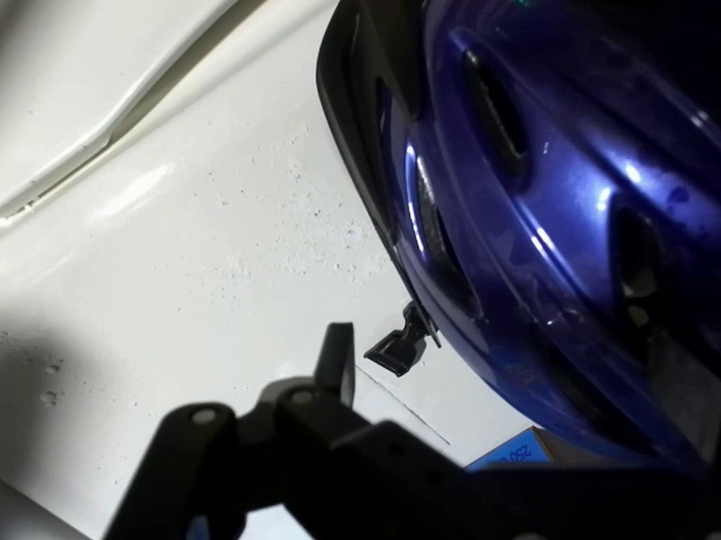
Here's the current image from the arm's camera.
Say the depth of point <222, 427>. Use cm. Maybe 10.5 centimetres.
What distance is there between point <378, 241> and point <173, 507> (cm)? It comes to 20.9 centimetres.
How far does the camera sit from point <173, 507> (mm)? Its depth is about 87 millimetres.
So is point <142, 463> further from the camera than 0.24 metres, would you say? No
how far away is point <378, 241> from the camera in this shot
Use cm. Its depth is about 28.5 centimetres.
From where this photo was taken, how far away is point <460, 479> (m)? About 0.083 metres from the camera.
